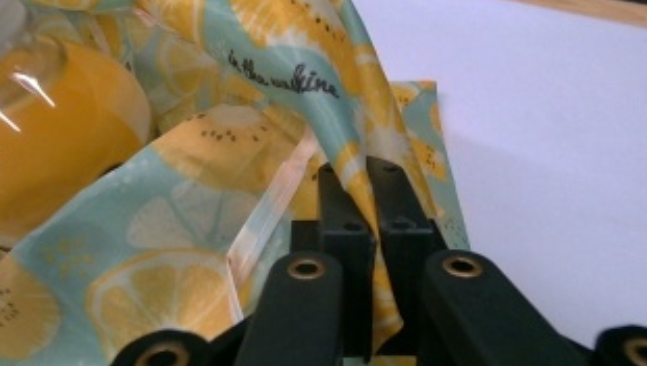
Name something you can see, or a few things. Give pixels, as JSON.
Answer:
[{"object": "bottle", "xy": [13, 140]}, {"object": "bag", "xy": [192, 277]}]

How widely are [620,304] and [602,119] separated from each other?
11.5 centimetres

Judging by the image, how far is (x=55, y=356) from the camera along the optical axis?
0.16 metres

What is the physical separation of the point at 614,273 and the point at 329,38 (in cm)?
17.6

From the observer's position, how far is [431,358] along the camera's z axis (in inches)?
2.94

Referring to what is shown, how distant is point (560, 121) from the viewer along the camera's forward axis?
263mm

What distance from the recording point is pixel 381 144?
123mm

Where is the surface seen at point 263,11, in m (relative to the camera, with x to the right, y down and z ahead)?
(-0.015, -0.044, 0.112)

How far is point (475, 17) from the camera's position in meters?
0.34

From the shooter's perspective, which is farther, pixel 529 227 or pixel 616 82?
pixel 616 82

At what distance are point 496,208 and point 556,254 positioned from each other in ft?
0.11

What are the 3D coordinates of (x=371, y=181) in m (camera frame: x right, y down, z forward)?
(0.010, 0.000, 0.096)

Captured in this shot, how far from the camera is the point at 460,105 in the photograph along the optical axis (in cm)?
28.1

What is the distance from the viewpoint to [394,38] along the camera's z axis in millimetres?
335

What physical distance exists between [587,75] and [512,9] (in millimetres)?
89

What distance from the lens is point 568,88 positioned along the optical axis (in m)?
0.28

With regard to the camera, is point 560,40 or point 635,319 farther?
point 560,40

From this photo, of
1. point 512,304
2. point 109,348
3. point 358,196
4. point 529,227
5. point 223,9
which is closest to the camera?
point 512,304
